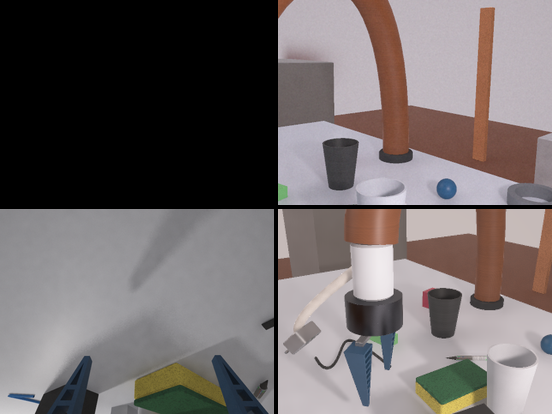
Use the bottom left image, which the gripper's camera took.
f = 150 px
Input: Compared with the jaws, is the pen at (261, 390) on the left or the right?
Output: Right, I think.
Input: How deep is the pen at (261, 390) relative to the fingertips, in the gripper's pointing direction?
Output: About 0.017 m along the axis.
